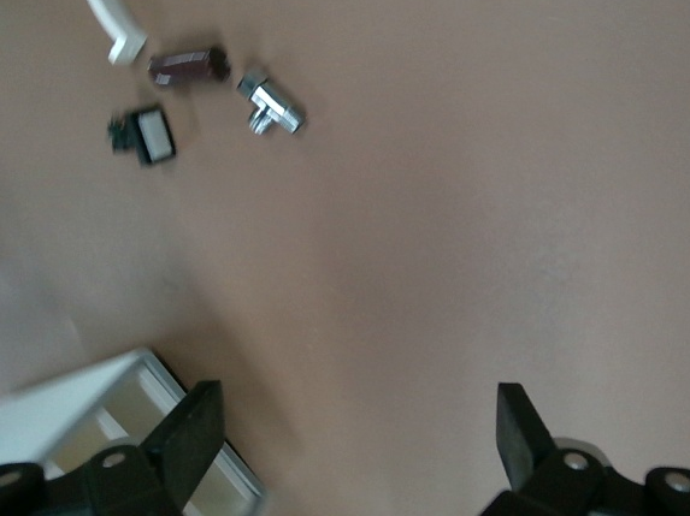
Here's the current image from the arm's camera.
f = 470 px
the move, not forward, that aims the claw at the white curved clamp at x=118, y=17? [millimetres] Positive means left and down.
[218, -223]

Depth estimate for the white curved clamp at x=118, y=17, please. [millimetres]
389

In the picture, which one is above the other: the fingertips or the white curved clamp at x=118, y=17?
the white curved clamp at x=118, y=17

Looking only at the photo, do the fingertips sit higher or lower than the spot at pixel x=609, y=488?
higher

